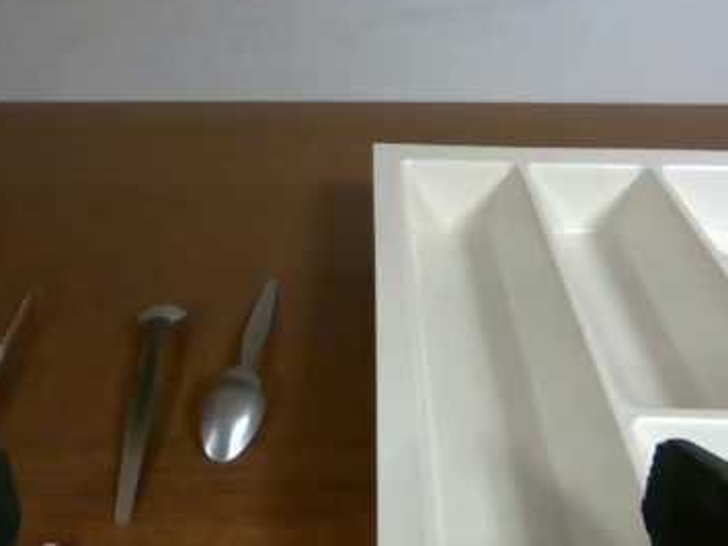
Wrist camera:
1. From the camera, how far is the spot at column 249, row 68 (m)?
0.592 metres.
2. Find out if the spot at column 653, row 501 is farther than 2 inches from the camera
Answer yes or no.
Yes.
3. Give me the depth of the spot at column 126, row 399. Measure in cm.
32.1 centimetres.
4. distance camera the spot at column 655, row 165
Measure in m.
0.427 metres.
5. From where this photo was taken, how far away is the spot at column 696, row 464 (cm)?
8.7 centimetres.
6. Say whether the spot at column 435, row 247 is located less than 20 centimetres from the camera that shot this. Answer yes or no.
No.
